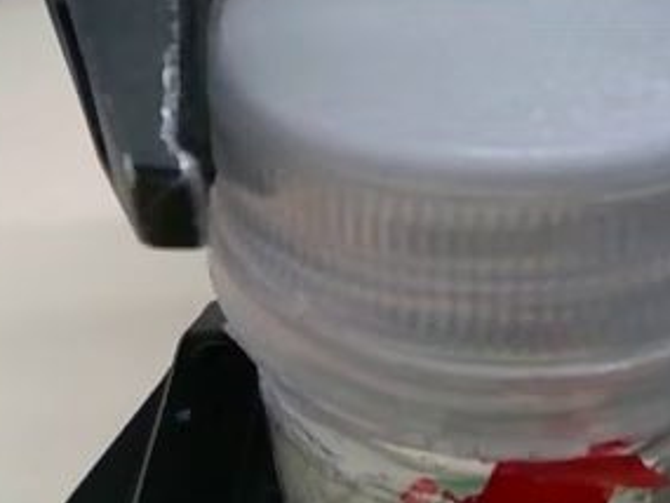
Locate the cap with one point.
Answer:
[506,92]

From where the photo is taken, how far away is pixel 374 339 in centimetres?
5.3

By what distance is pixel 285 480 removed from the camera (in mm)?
66

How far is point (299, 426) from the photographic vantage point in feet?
0.199

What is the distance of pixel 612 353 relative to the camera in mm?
52

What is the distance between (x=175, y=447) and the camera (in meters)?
0.064

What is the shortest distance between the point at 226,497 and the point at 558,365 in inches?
0.90

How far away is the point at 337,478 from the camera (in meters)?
0.061

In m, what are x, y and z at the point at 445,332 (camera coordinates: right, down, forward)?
(0.006, 0.004, 0.051)

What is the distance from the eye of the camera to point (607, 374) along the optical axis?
0.052 meters

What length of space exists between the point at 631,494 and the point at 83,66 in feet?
0.142

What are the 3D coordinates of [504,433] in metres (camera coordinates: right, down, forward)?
(0.010, 0.011, 0.054)

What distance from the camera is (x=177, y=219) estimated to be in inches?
2.07
